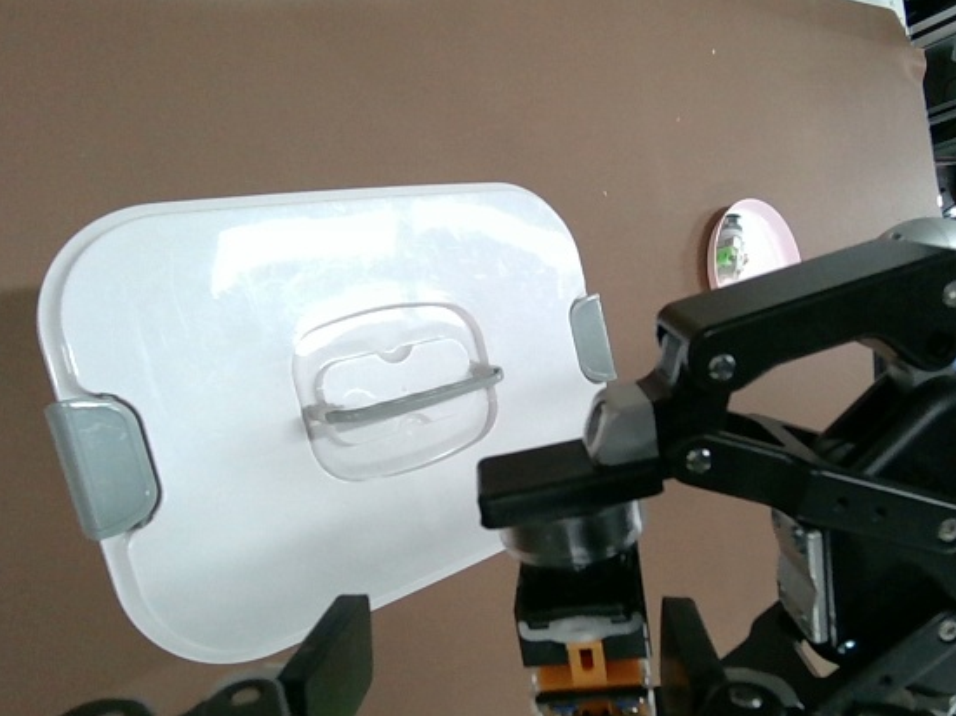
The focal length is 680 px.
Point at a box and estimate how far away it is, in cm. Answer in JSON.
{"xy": [256, 351], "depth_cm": 35.1}
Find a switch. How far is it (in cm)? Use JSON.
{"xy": [586, 656], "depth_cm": 15.6}
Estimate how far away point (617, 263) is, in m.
0.722
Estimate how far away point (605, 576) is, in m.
0.152
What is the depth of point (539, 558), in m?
0.148
